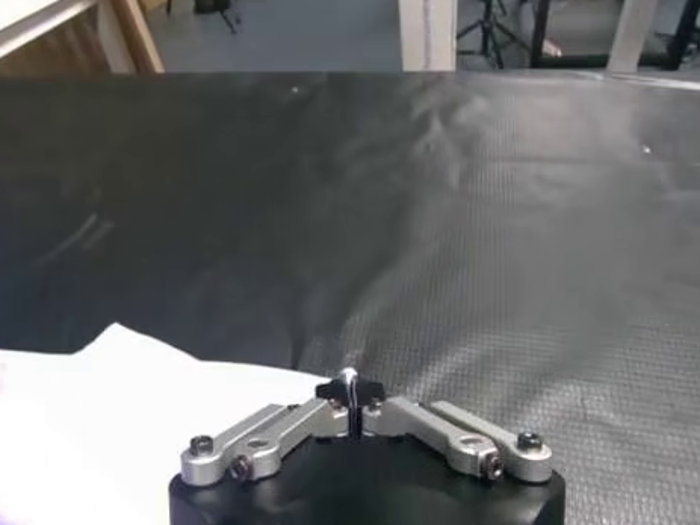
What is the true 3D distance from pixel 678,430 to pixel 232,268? 0.234 m
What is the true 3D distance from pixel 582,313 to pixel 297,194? 0.194 m
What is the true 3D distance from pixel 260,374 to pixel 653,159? 0.285 m
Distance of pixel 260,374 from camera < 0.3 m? Yep
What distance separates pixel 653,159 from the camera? 0.333 m
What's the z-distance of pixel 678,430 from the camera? 0.204 m
